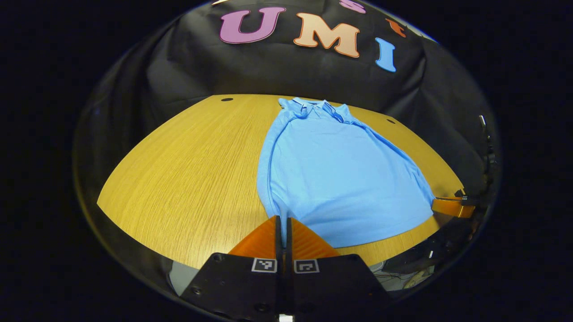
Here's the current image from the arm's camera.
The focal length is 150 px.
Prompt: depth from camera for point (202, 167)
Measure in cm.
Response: 20.0 centimeters

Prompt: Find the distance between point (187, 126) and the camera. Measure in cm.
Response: 30.6 centimeters

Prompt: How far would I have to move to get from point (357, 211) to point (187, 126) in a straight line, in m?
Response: 0.431 meters

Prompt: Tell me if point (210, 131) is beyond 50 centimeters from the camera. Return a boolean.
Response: false

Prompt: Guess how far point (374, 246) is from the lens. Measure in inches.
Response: 4.9 inches

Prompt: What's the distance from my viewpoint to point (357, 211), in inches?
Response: 6.4 inches

